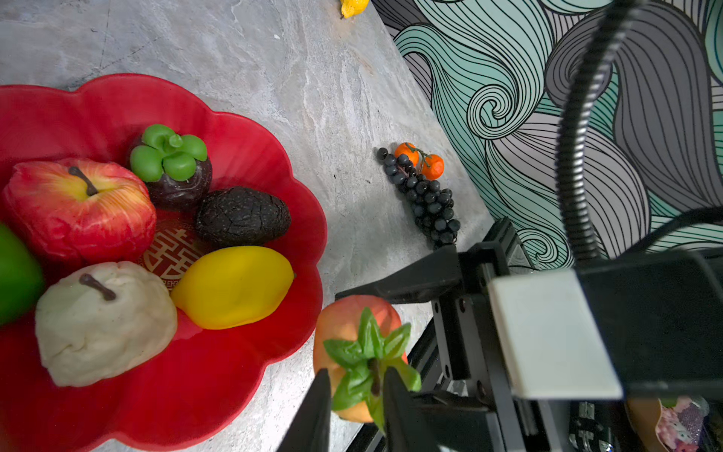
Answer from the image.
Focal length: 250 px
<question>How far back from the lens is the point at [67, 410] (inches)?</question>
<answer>5.7 inches</answer>
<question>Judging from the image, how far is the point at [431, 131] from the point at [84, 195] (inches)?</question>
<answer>21.4 inches</answer>
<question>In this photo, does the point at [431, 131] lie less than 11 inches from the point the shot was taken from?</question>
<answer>no</answer>
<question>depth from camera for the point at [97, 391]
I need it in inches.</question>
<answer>6.2 inches</answer>
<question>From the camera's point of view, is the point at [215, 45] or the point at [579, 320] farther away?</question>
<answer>the point at [215, 45]</answer>
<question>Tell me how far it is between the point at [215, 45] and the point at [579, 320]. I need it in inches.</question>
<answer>16.1 inches</answer>
